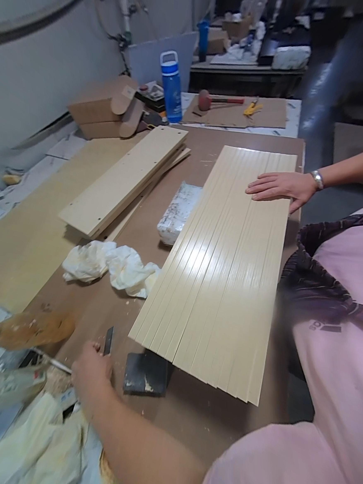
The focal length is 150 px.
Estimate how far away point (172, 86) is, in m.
0.903
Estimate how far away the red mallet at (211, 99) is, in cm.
112.3
